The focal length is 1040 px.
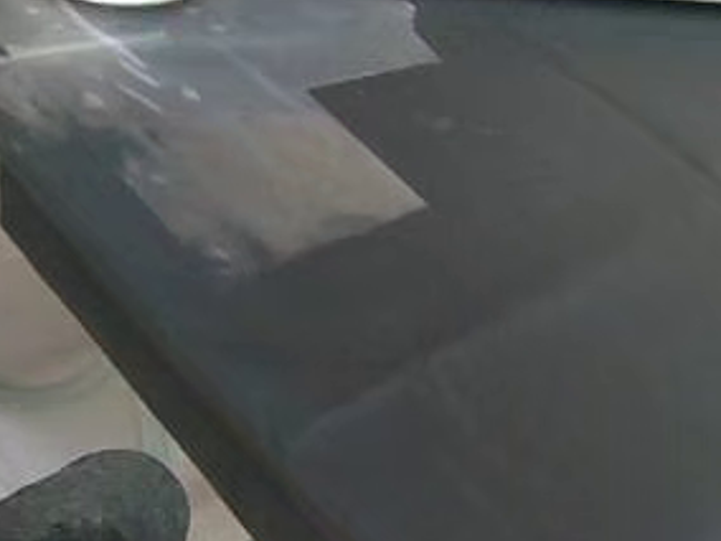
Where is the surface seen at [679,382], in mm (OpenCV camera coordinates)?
(72, 25, 228)

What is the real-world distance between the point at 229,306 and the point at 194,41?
3.90 inches

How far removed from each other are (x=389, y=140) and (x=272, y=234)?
2.02 inches

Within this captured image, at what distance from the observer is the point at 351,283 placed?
231mm

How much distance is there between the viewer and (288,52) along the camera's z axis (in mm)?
295

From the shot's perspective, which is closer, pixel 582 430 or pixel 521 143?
pixel 582 430

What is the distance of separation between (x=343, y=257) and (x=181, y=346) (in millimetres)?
45

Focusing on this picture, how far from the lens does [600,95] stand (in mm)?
314

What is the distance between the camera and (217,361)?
0.684ft

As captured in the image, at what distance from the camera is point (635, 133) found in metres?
0.302

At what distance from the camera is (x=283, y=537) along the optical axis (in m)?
0.197

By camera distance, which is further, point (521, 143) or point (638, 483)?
point (521, 143)

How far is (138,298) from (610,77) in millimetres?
174

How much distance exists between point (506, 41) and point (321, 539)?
188 millimetres

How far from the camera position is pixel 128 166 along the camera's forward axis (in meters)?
0.246

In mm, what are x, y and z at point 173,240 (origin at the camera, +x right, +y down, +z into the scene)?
(-40, -6, 231)

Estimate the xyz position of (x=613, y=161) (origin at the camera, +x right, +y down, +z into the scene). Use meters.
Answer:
(0.071, -0.030, 0.289)

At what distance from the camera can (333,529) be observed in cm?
18.8

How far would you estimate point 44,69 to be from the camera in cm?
26.7

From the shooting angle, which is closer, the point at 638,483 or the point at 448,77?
the point at 638,483

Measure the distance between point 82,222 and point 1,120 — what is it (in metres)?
0.039
